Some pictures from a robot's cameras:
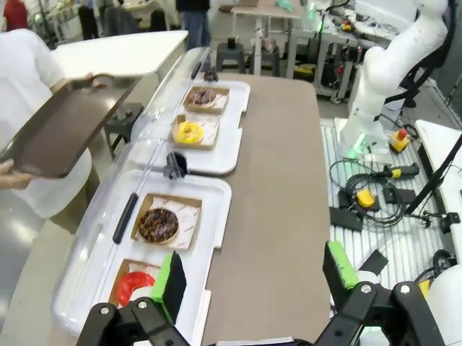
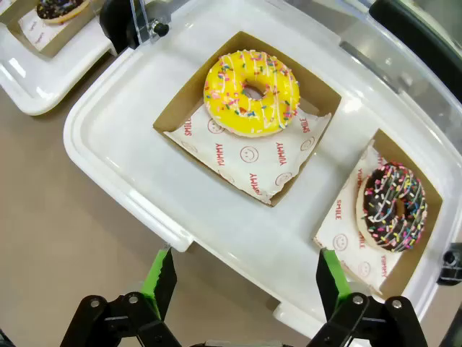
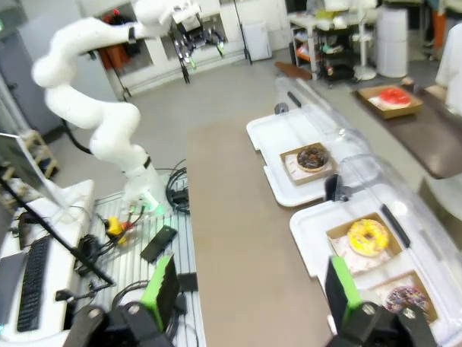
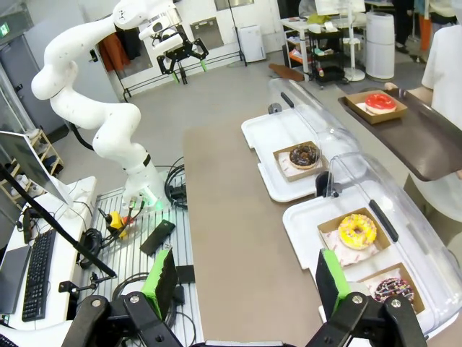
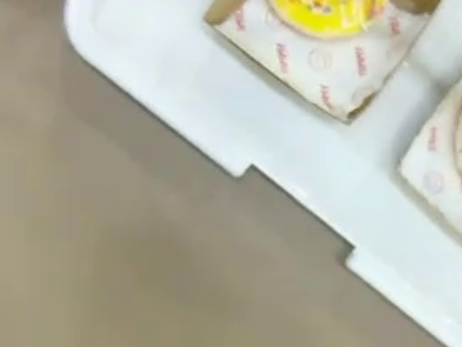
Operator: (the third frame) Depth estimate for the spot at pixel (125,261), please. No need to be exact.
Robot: 0.90 m or so.
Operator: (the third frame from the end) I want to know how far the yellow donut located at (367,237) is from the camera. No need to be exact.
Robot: Approximately 0.56 m.
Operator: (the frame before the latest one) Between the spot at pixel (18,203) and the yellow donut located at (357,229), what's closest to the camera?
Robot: It's the yellow donut located at (357,229).
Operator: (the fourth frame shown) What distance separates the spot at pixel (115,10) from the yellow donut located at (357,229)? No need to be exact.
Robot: Around 0.86 m, point to point.
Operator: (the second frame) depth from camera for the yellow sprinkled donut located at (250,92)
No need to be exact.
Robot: Close to 0.26 m.
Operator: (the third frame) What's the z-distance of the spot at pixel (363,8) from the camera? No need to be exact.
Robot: It's about 2.61 m away.
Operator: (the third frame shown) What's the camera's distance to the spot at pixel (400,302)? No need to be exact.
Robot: Looks like 0.42 m.
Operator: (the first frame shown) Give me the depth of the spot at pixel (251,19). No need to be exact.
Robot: 4.00 m from the camera.
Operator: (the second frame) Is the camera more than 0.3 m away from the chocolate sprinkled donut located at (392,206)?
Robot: No
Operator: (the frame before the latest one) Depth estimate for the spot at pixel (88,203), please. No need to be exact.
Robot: 1.07 m or so.
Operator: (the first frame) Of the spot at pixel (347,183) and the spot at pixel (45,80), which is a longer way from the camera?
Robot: The spot at pixel (347,183) sits farther back.
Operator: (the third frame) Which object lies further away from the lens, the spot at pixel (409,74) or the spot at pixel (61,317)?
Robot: Farther: the spot at pixel (409,74)
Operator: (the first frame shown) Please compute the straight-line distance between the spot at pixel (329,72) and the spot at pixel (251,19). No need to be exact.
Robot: Straight line: 2.39 m.
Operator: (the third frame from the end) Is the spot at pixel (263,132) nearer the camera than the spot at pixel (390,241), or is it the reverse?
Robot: The spot at pixel (390,241).
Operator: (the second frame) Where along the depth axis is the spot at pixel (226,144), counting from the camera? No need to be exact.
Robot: 0.25 m, roughly.
